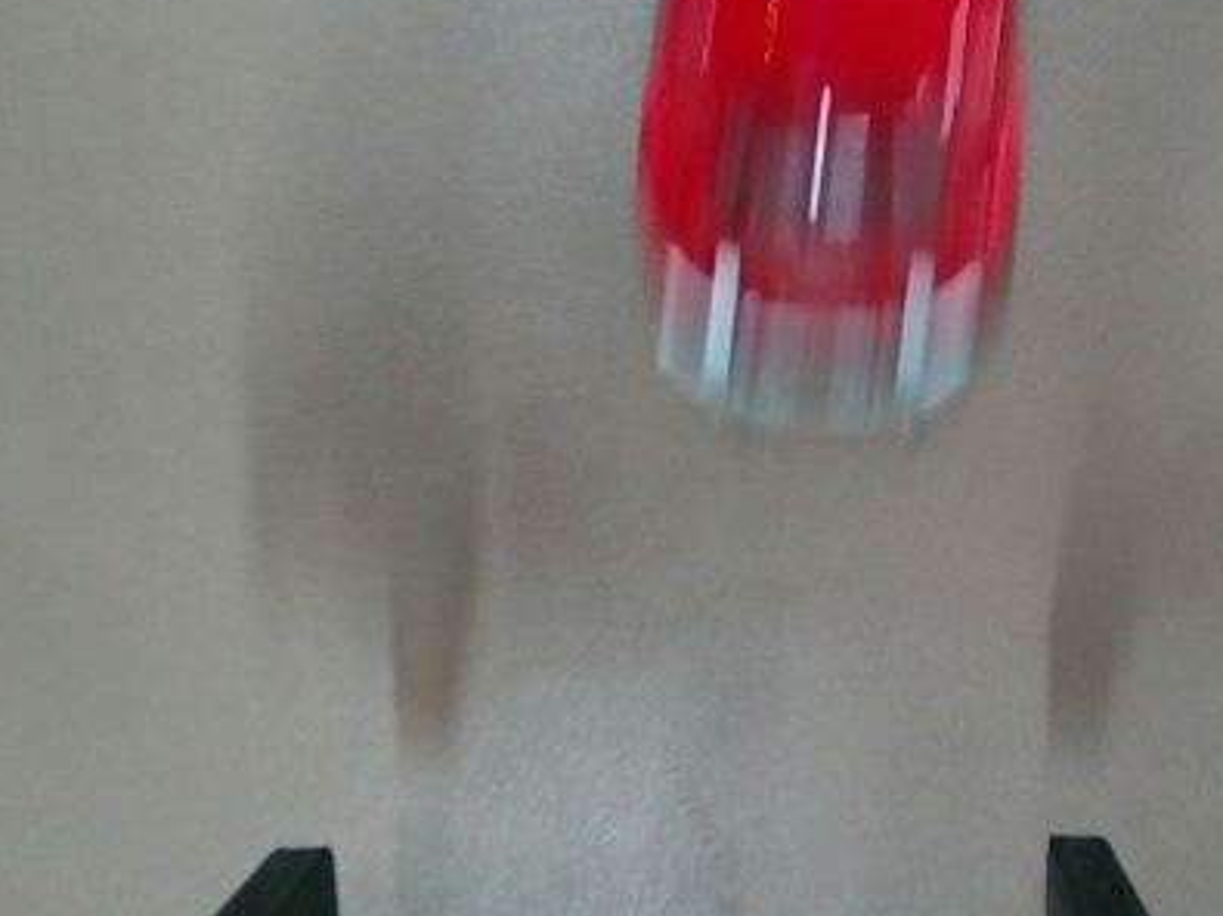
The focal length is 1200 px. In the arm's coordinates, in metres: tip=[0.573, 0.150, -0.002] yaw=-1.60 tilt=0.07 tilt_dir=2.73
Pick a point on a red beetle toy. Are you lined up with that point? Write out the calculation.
Red beetle toy: at (831, 119)
Going straight down, the gripper lands at: (701, 853)
Offset right in the image ≈ 0.019 m
Offset up in the image ≈ 0.098 m
Image right, in the arm's axes = (cos(yaw), sin(yaw)) = (cos(-1.60), sin(-1.60)) = (-0.029, -1.000)
Image up, in the arm's axes = (-sin(yaw), cos(yaw)) = (1.000, -0.029)
Move = offset right * image right + offset up * image up = 0.019 * (-0.029, -1.000) + 0.098 * (1.000, -0.029) = (0.097, -0.022) m
Target = tip + move = (0.573, 0.150) + (0.097, -0.022) = (0.670, 0.128) m
Distance to move = sqrt(0.097^2 + (-0.022)^2) = 0.099 m
Lined up (within 0.02 m)? 0.099 >= 0.02, so no
